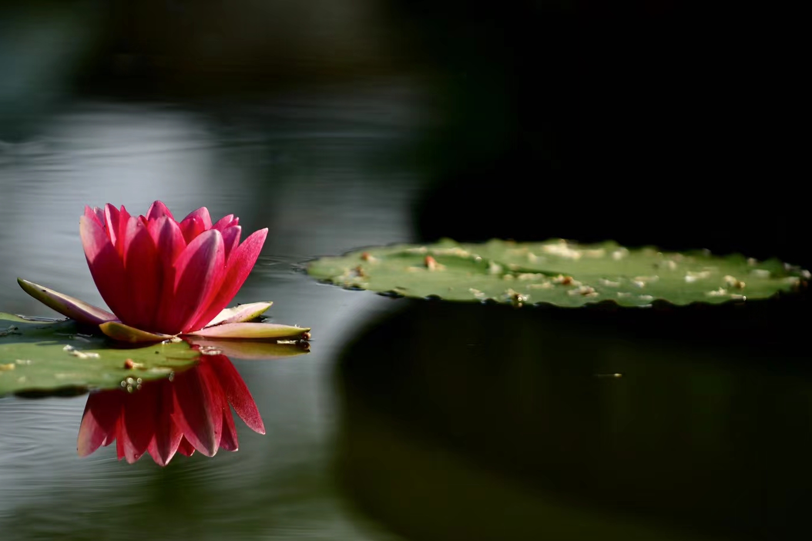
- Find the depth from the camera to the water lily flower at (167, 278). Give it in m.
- 0.616 m.
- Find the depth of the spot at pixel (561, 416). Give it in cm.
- 60.4 cm.
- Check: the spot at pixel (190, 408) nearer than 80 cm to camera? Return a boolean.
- True
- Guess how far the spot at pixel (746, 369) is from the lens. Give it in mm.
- 663 mm.
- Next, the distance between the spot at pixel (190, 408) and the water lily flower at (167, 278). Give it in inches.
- 2.5 in.
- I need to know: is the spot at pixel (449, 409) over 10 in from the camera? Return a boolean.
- True
